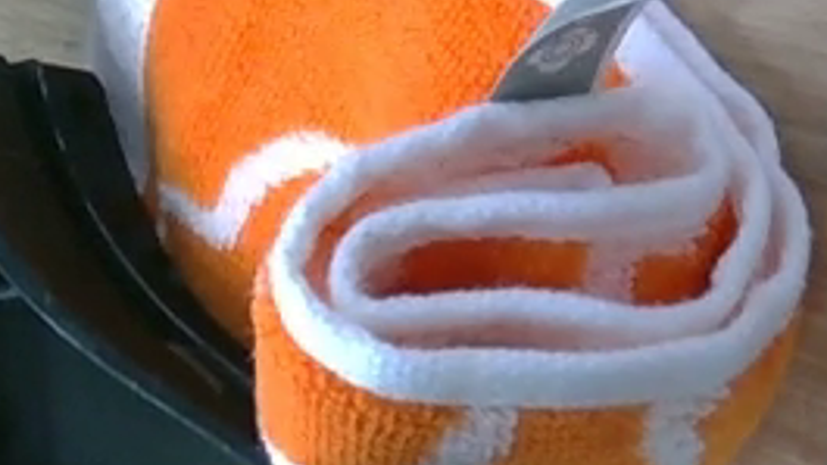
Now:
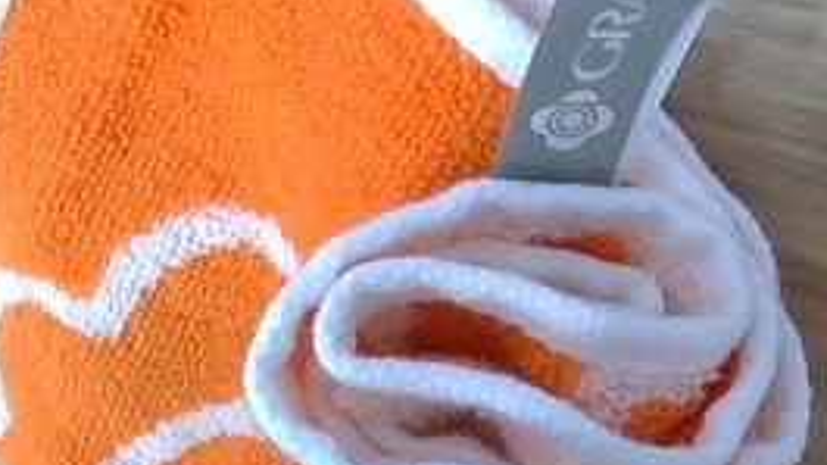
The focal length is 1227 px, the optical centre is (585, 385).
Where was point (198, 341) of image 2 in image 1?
hidden
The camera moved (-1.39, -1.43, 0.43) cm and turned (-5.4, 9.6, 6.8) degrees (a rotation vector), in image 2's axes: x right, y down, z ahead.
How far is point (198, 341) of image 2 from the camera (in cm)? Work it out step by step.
Match in image 1: hidden, so can't triangulate
Depth by eye ≈ 16.9 cm
